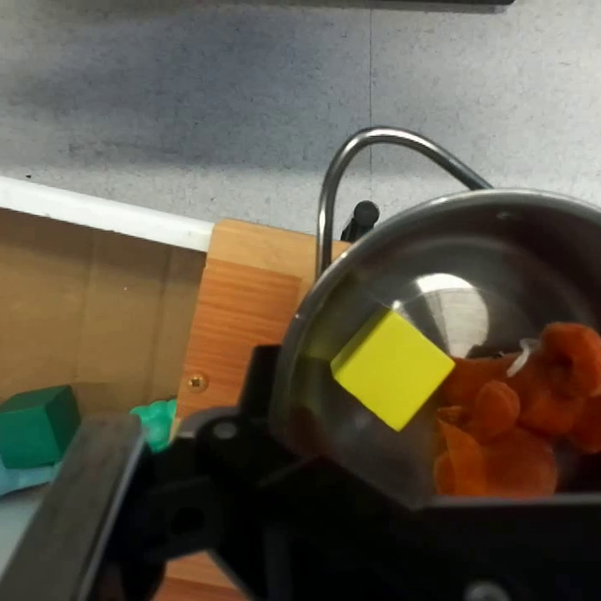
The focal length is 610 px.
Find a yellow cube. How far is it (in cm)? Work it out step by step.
Location: (391, 368)
Edge pixels: (354, 336), (427, 399)
Size in the image = sqrt((427 - 354)**2 + (399 - 336)**2) = 96 px
Actual size ~ 3.3 cm
Depth = focal length * actual size / size in the image = 610 * 3.3 / 96 = 21.0 cm
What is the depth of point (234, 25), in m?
0.789
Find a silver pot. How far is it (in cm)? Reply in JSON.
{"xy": [494, 261], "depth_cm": 20.9}
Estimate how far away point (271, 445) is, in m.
0.112
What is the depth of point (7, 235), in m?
0.311
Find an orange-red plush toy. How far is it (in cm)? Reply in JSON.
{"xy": [524, 399], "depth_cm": 20.7}
